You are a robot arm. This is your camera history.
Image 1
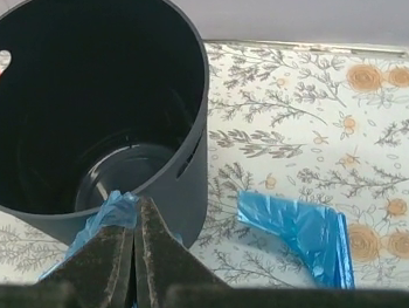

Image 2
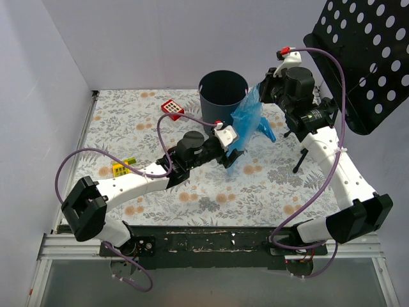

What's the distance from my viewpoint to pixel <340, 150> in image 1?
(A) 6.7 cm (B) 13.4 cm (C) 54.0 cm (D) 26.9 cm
C
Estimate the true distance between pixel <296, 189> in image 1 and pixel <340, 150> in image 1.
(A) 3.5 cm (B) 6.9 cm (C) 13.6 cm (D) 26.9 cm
B
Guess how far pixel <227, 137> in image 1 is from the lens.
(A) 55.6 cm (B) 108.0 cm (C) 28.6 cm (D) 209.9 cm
A
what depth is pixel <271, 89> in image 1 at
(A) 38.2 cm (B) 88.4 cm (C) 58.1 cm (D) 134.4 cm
C
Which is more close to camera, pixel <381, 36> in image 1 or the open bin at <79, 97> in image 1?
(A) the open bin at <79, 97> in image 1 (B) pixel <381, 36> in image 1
A
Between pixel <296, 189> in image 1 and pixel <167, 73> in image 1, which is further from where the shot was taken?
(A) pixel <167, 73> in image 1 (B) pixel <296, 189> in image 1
B
